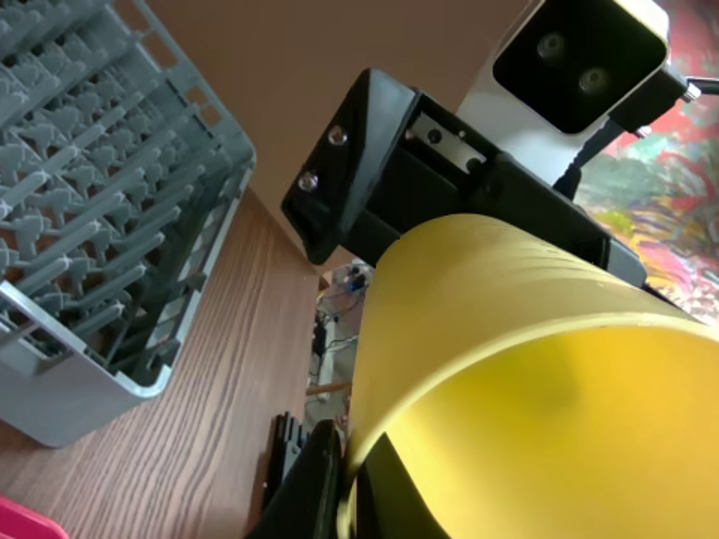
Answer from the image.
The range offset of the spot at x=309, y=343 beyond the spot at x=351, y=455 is 75 cm.
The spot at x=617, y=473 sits 10 cm from the camera.
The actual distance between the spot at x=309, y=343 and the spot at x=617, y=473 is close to 74 cm.
